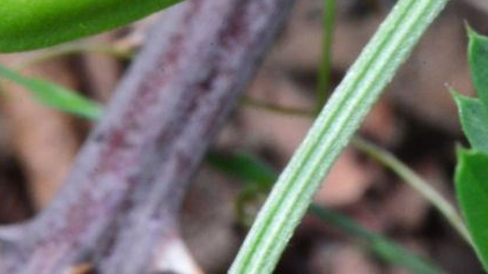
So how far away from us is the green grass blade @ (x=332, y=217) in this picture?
~9 centimeters.
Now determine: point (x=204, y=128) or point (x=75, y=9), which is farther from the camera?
Point (x=204, y=128).
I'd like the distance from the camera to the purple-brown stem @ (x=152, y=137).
~9 centimeters.
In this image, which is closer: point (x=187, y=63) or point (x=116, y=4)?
Point (x=116, y=4).
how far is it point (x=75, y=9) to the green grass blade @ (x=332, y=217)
~3 centimeters.
